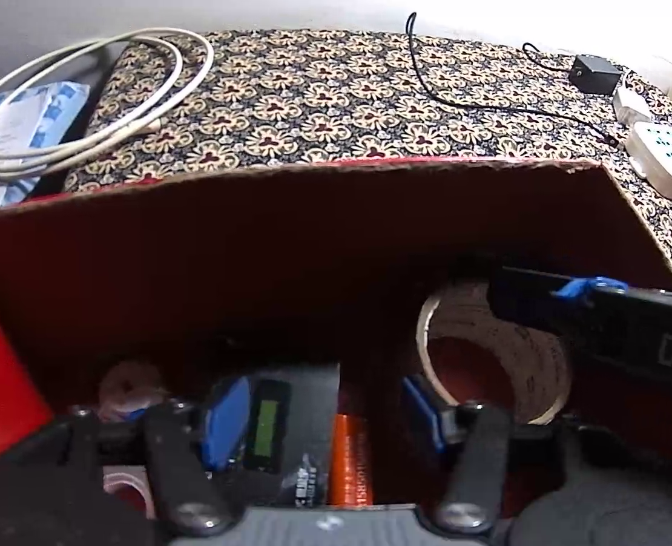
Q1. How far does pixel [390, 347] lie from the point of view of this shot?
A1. About 23.9 cm.

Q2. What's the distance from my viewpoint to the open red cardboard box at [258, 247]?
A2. About 17.9 cm.

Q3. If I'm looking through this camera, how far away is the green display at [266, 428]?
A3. About 19.7 cm.

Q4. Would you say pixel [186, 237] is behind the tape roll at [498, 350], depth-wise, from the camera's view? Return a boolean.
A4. False

